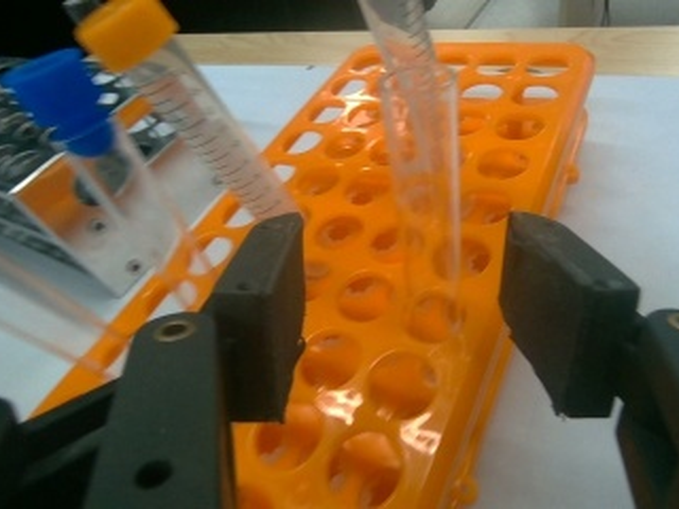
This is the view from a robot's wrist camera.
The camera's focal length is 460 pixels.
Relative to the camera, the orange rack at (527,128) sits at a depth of one hundred seventy-five millimetres.
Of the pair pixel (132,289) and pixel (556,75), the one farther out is pixel (132,289).
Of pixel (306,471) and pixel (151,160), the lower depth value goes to pixel (306,471).
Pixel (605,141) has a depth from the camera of two hundred twenty-four millimetres.
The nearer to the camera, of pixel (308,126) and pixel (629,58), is pixel (308,126).
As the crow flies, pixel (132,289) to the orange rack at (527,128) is two hundred eight millimetres.
